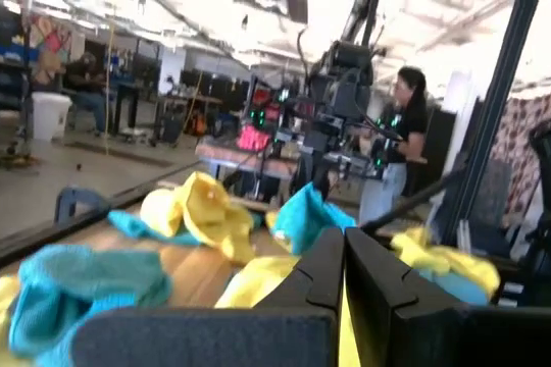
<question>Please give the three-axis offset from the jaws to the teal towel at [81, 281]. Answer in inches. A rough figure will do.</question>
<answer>8 left / 5 down / 6 forward</answer>
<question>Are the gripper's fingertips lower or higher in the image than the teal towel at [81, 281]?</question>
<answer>higher</answer>
